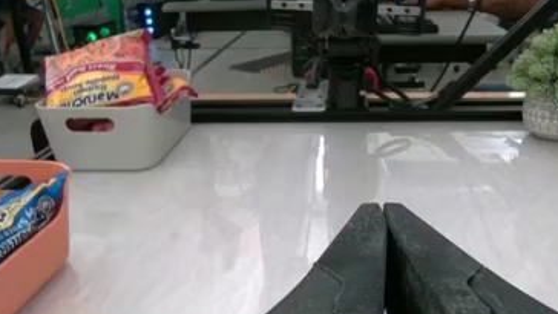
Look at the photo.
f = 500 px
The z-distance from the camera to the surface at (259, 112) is 76.0 cm.
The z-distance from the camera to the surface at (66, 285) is 40.5 cm.
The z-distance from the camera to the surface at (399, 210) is 10.0 cm.
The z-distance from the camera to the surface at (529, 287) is 35.2 cm.
